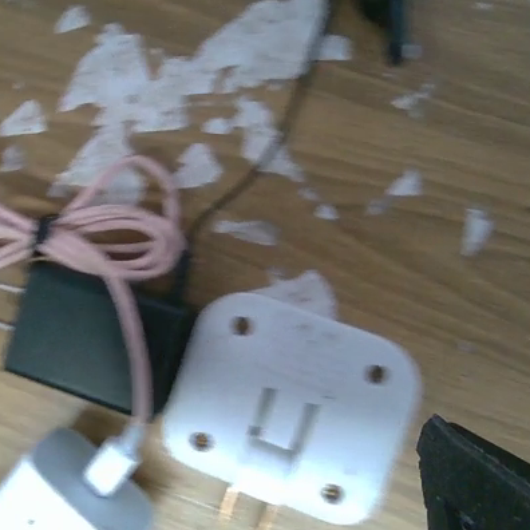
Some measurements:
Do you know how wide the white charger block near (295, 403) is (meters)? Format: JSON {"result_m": 0.065}
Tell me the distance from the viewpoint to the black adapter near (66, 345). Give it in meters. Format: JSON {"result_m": 0.149}
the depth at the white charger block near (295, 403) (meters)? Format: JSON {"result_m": 0.149}
